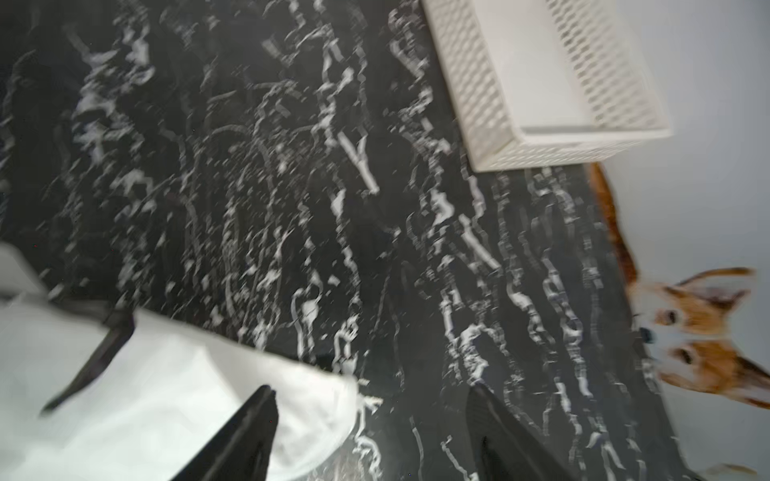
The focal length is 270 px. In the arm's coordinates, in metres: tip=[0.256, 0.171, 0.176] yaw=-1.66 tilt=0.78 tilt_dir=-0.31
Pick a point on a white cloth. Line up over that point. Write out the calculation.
White cloth: pixel (129, 429)
Going straight down, the gripper lands at: (336, 355)
Error right in the image ≈ -0.147 m
Error up in the image ≈ -0.043 m
Image right, in the arm's axes = (cos(yaw), sin(yaw)) = (cos(-1.66), sin(-1.66)) = (-0.089, -0.996)
Image up, in the arm's axes = (-sin(yaw), cos(yaw)) = (0.996, -0.089)
Move = error right × image right + error up × image up = -0.147 × (-0.089, -0.996) + (-0.043) × (0.996, -0.089) = (-0.030, 0.150) m
New position = tip + move = (0.256, 0.171) + (-0.030, 0.150) = (0.226, 0.321) m
Length of the move = √((-0.030)² + 0.150²) = 0.153 m
Already lined up (within 0.02 m)? 0.153 ≥ 0.02, so no
